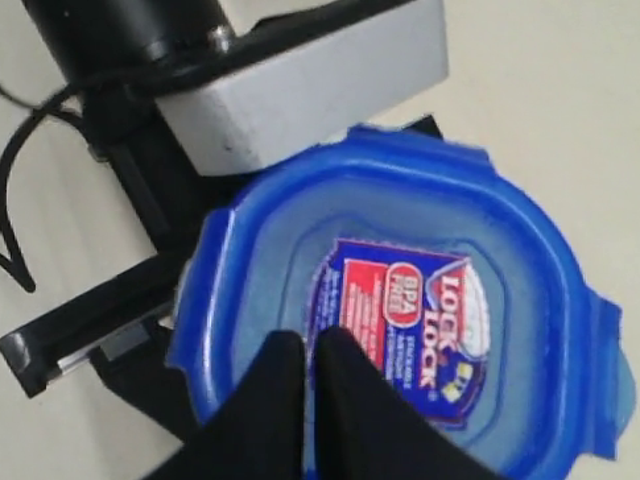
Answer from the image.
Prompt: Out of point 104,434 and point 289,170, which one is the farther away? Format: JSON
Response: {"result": "point 104,434"}

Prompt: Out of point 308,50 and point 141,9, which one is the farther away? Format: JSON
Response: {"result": "point 141,9"}

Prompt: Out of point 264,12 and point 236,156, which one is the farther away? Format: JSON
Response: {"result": "point 264,12"}

